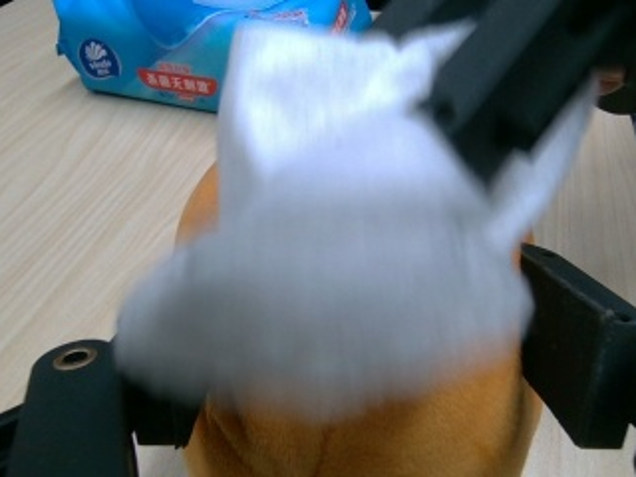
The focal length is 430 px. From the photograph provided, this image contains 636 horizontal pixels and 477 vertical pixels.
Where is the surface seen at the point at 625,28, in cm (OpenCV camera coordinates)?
(4.8, -3.3, 6.7)

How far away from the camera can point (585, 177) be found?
250mm

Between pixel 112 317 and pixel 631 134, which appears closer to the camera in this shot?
pixel 112 317

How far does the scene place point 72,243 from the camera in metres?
0.23

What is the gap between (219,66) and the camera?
274 millimetres

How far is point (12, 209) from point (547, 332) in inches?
11.19

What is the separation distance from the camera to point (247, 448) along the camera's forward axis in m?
0.07

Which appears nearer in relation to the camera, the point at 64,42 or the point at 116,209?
the point at 116,209

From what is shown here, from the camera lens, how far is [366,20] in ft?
1.05

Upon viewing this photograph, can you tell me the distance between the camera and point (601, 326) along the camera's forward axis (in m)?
0.07

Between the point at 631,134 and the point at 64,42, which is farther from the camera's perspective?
the point at 64,42

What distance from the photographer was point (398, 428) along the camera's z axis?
0.225 feet

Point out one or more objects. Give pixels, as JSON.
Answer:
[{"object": "wipe", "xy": [340, 247]}]

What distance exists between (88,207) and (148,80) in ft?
0.34

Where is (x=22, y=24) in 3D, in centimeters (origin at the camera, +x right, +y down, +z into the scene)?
(-29.0, -21.0, 42.5)

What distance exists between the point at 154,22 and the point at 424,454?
292 mm

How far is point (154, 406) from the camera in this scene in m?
0.07

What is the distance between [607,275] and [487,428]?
17.5 cm
